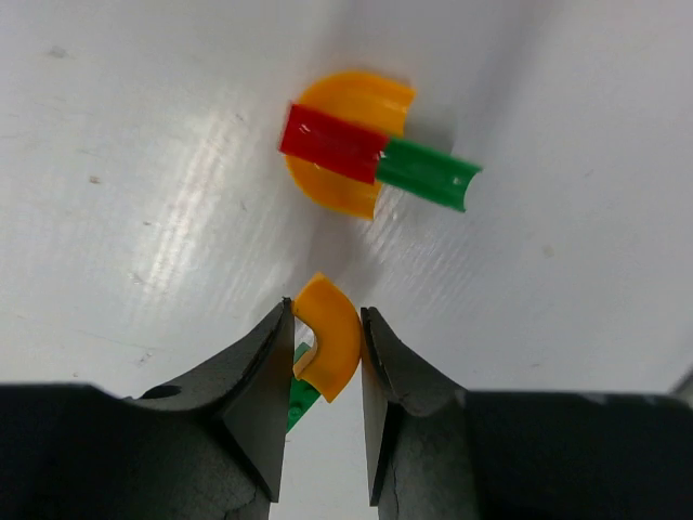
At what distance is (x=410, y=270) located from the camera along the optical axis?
0.18 meters

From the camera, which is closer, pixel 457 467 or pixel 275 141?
pixel 457 467

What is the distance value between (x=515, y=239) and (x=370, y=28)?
99 mm

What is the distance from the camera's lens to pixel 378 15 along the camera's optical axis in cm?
14.0

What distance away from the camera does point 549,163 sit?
164 mm

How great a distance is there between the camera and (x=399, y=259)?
17.5 centimetres

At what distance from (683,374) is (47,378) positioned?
303 mm

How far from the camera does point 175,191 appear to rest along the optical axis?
0.514ft

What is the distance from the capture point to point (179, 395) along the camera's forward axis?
7.1 cm

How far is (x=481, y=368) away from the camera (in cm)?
20.0

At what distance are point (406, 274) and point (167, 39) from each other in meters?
0.12

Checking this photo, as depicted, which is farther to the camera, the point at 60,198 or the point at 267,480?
the point at 60,198

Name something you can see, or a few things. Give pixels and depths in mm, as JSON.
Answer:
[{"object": "curved orange brick", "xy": [330, 352], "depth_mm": 141}]

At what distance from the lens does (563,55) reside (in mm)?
149

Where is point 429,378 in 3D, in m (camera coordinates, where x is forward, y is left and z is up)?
(0.085, -0.017, -0.023)

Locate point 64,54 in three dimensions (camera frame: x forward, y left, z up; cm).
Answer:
(13.7, 9.2, 6.8)

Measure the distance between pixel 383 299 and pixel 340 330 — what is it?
4.5cm

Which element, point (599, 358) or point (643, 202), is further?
point (599, 358)
